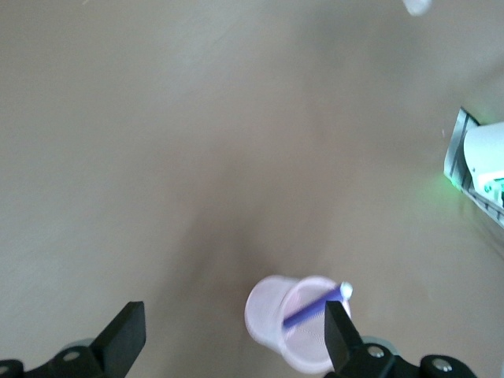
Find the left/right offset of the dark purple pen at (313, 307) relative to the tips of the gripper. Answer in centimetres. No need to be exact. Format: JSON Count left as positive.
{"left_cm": -6}

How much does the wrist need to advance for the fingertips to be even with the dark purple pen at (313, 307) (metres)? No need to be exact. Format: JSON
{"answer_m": 0.10}

